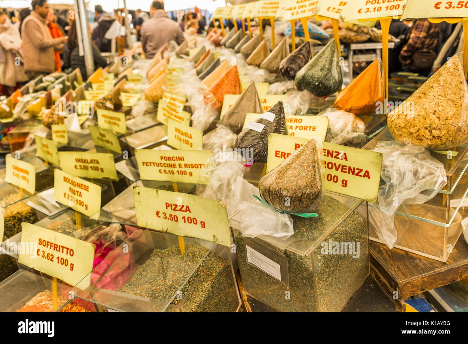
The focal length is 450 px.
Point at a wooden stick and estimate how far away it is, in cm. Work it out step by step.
Pixel: (385, 57)
Edge pixels: (385, 18), (385, 113)
Apparent span = 113 − 18 = 95 px
Physical span ≈ 20.7 cm
Distance from the camera = focal length × physical span ÷ apparent span = 450 × 20.7 ÷ 95 = 98.1 cm
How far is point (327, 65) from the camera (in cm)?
106.8
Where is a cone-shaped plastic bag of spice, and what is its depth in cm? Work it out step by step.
Pixel: (296, 181)
Edge pixels: (275, 208), (319, 141)
Apparent span = √((319 − 275)² + (208 − 141)²) = 80 px
Physical span ≈ 13.2 cm
Distance from the camera = focal length × physical span ÷ apparent span = 450 × 13.2 ÷ 80 = 74.2 cm
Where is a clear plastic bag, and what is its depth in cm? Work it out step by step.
Pixel: (403, 186)
Edge pixels: (381, 239), (419, 146)
Apparent span = √((419 − 381)² + (239 − 146)²) = 100 px
Physical span ≈ 17.9 cm
Distance from the camera = focal length × physical span ÷ apparent span = 450 × 17.9 ÷ 100 = 80.5 cm
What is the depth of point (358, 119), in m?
0.973
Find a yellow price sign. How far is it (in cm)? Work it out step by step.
Pixel: (335, 164)
Edge pixels: (268, 143), (379, 180)
Apparent span = √((379 − 268)² + (180 − 143)²) = 117 px
Physical span ≈ 21.0 cm
Distance from the camera = focal length × physical span ÷ apparent span = 450 × 21.0 ÷ 117 = 80.8 cm
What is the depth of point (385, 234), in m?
0.832
